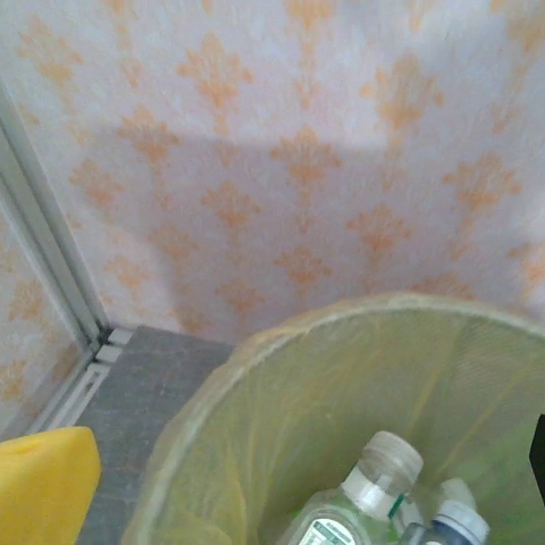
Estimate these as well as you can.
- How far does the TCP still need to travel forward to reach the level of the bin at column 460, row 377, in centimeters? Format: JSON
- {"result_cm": 16.3}
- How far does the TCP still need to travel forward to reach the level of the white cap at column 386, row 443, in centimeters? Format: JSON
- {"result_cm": 16.5}
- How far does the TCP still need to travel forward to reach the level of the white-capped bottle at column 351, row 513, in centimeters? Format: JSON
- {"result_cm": 12.3}
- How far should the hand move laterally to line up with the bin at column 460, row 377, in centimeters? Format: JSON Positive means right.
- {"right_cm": 9.6}
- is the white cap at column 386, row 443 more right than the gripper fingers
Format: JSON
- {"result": true}
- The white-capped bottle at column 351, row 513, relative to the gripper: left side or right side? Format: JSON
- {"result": "right"}
